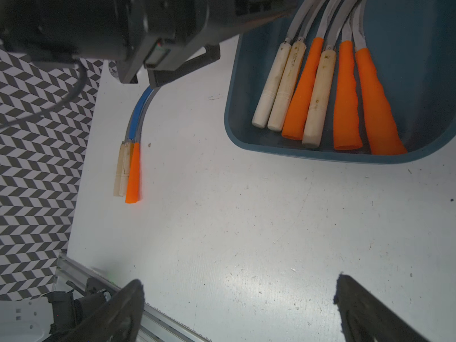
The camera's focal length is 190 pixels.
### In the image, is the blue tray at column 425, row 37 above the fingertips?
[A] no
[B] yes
B

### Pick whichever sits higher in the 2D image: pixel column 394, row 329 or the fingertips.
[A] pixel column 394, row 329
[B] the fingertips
B

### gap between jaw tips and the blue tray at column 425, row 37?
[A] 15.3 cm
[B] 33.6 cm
B

